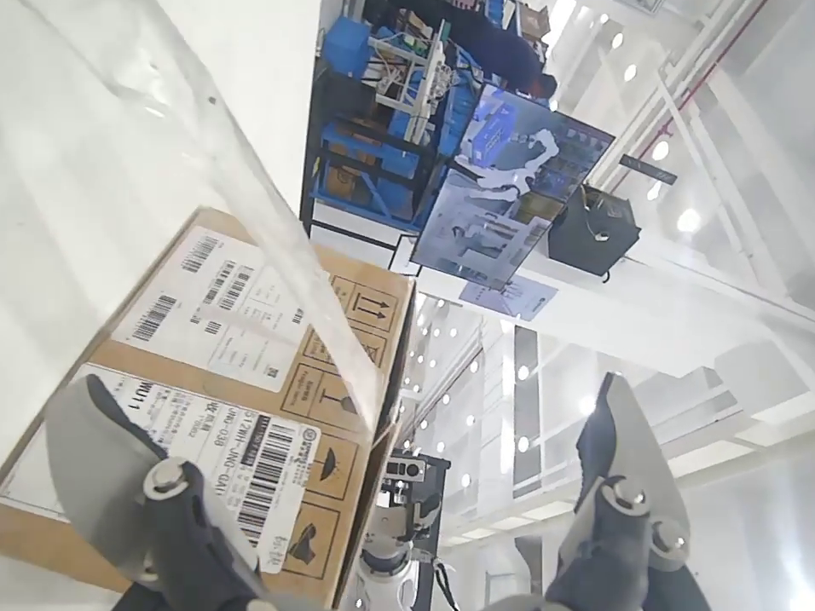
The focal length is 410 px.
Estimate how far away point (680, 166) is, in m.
4.518
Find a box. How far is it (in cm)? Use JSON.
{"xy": [261, 408], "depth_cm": 22.2}
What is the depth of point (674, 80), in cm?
425.7
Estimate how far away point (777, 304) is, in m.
3.640
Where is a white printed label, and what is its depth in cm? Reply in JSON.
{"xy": [219, 311], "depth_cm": 24.4}
